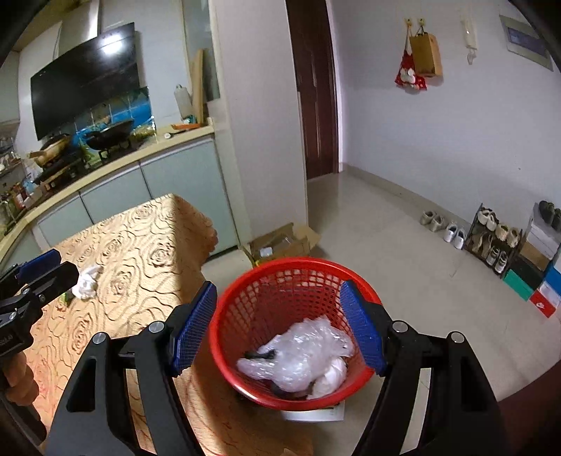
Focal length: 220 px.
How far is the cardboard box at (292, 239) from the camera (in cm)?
105.6
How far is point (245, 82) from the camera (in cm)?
64.0
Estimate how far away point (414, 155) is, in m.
1.41
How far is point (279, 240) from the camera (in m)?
1.06
